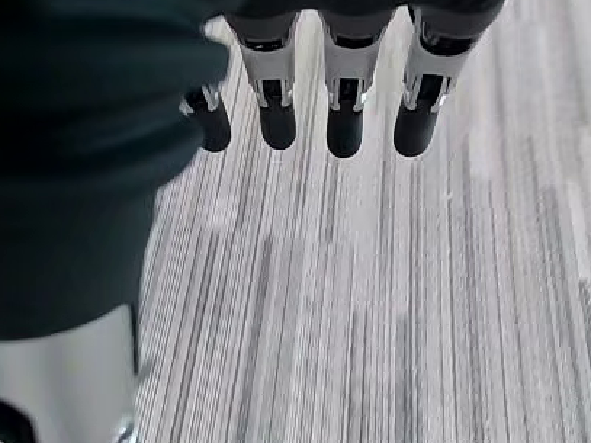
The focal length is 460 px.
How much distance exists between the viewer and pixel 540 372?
51.7cm

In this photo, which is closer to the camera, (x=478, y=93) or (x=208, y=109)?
(x=208, y=109)

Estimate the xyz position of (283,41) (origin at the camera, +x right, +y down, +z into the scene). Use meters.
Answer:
(-0.003, -0.045, 0.119)

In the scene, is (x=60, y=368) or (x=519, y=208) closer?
(x=60, y=368)

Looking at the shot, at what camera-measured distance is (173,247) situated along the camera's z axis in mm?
542

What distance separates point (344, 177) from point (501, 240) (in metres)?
0.217

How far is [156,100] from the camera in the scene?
0.185 ft

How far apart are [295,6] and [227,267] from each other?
1.551ft

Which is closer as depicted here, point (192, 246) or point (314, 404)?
point (314, 404)

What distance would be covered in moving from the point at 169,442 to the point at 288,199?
30.6 centimetres

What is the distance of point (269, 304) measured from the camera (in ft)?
1.719

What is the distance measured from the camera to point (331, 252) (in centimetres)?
55.8

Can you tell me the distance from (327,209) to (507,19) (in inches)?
17.76

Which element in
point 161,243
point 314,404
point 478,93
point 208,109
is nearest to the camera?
point 208,109

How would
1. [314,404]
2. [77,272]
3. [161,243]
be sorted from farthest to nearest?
[161,243]
[314,404]
[77,272]

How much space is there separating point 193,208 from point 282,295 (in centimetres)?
15.4

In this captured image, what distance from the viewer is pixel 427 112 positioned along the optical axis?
6.88 inches

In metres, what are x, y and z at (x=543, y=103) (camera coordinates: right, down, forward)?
(0.365, -0.172, 0.679)

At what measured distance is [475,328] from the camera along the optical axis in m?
0.532

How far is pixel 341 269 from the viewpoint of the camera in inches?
21.63

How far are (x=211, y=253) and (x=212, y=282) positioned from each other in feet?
0.119

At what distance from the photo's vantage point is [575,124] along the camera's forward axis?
2.195ft

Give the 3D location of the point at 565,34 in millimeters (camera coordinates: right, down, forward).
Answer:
(427, -295, 737)
